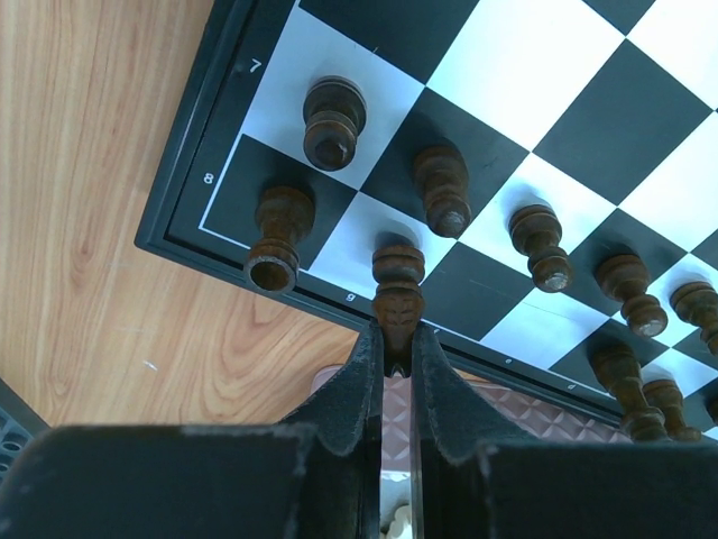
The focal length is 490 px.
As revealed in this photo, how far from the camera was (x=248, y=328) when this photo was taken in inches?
8.25

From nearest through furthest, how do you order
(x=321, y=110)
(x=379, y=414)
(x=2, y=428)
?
(x=379, y=414) < (x=321, y=110) < (x=2, y=428)

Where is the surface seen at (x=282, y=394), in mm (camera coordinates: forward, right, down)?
(239, -37, 61)

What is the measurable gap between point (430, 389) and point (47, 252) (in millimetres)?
160

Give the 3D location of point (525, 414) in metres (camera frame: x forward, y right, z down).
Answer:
(0.220, 0.078, 0.068)

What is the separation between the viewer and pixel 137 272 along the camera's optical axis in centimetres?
19.1

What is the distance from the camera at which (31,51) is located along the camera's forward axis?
0.141 m

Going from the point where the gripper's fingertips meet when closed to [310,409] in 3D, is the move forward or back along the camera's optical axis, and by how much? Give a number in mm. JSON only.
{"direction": "back", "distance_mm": 65}

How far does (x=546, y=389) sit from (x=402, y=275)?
0.100m

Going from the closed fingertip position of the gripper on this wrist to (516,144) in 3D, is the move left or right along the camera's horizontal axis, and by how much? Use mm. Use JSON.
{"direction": "right", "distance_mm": 31}

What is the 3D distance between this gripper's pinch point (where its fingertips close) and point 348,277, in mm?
27

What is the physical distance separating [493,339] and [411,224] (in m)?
0.063

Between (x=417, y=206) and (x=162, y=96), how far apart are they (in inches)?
3.22

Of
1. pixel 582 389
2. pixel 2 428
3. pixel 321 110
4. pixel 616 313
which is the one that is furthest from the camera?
pixel 2 428

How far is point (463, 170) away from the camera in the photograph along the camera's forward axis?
0.425ft

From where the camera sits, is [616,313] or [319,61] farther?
[616,313]

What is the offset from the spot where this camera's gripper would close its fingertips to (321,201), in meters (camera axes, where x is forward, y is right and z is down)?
(-0.003, -0.024, -0.039)

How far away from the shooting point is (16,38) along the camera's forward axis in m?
0.139

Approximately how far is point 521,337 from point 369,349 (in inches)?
3.50

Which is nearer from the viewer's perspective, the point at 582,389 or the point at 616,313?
the point at 616,313

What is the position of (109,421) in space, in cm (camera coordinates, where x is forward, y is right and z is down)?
(25.4, -12.4, 7.6)

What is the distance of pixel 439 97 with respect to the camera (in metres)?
0.124

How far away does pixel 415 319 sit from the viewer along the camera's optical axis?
14.0 centimetres

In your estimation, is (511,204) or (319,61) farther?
(511,204)

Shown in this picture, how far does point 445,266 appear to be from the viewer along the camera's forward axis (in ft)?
0.524

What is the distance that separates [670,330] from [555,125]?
10.5cm

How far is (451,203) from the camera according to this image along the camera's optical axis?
0.387 feet
